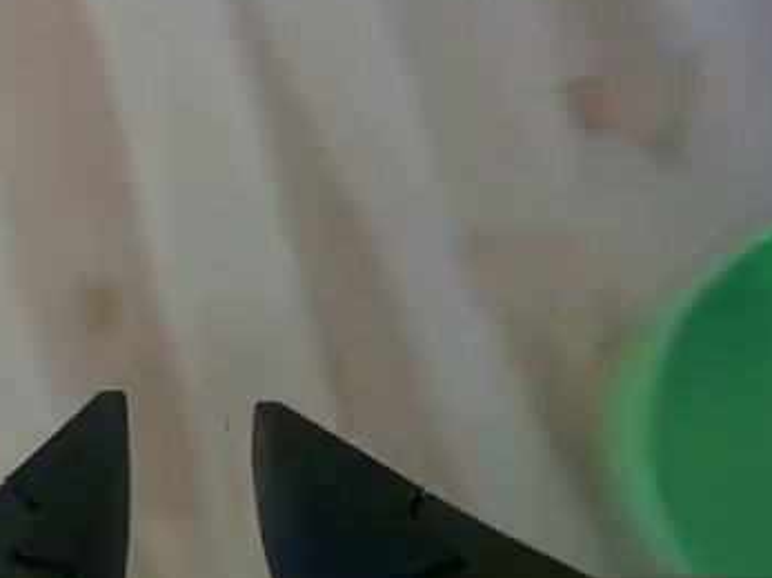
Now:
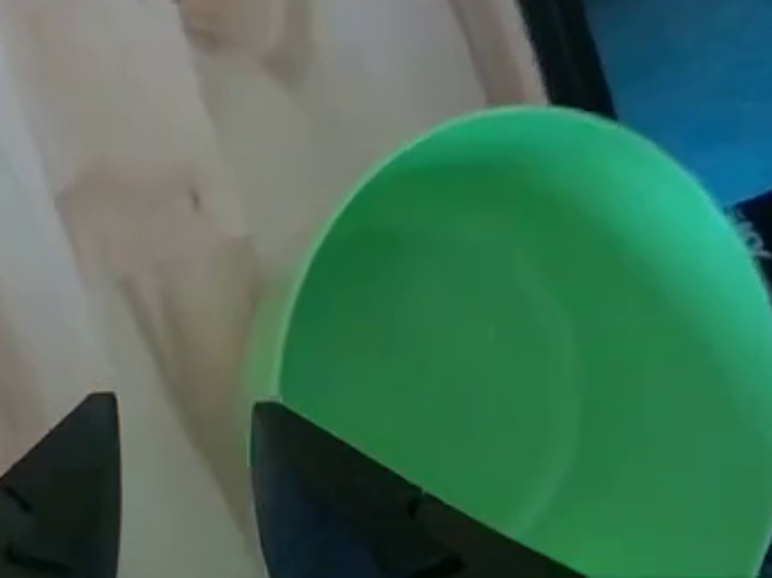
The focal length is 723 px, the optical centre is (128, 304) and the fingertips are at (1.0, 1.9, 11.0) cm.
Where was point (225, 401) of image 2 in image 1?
[586, 422]
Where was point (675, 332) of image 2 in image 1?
out of view
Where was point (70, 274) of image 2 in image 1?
[462, 309]
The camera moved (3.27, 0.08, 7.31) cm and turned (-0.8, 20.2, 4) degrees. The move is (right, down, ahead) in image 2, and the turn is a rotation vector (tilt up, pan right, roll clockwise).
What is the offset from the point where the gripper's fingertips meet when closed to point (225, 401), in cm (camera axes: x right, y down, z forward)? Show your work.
Match in image 1: (586, 422)
Lens distortion: small
With the camera's turn undone = (586, 422) rotated by (0.8, -20.2, -4) degrees = (289, 377)
Disparity in x = 289 - 225 = 64 px
Pixels from centre = 289 - 128 = 161 px
Depth = (focal length * move right - pixels from centre * move ahead) / disparity = (723 * 3.27 - 161 * 7.31) / 64 = (2364.21 - 1176.91) / 64 = 1187.3 / 64 = 18.6 cm
Right of the camera = (x - centre x) * depth / focal length = (225 - 128) * 18.6 / 723 = 2.5 cm
Down from the camera = (y - centre y) * depth / focal length = (401 - 304) * 18.6 / 723 = 2.5 cm
From the fingertips = (right, down, depth) - fingertips = (2.5, 2.5, 18.6) - (1.0, 1.9, 11.0) = (1.5, 0.6, 7.6) cm
Would the fingertips close on that exact spot? no
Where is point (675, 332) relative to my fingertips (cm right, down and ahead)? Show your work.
Match in image 1: out of view, so can't triangulate
Estimated depth: about 16.6 cm
Right of the camera: about 12.7 cm
Down from the camera: about 0.7 cm
From the fingertips = (right, down, depth) - fingertips = (12.7, 0.7, 16.6) - (1.0, 1.9, 11.0) = (11.7, -1.2, 5.6) cm
Would the fingertips close on that exact spot? no
